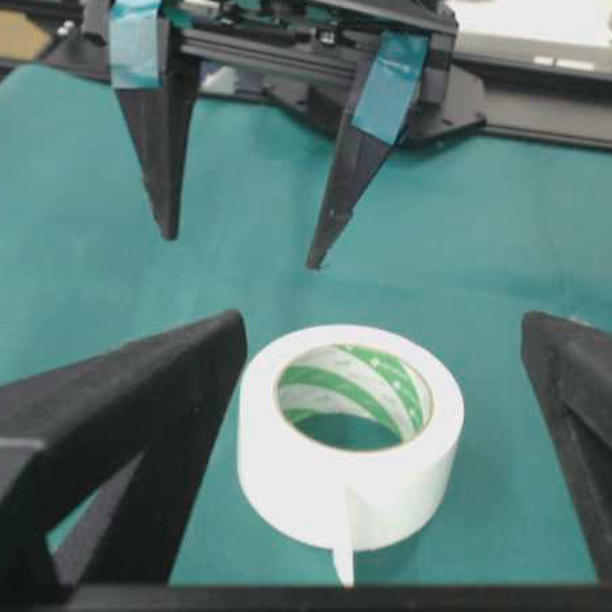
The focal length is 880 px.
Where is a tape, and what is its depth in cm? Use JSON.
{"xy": [341, 500], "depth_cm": 39.0}
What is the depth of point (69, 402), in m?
0.096
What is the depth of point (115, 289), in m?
0.558
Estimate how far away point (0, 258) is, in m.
0.568
